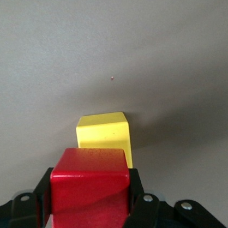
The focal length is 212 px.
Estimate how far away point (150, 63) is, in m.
0.239
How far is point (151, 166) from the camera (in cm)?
25.7
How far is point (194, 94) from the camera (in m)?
0.246
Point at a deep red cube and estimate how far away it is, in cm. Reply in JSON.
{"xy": [90, 181], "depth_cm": 13.3}
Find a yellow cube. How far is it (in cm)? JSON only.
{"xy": [104, 135], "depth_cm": 19.9}
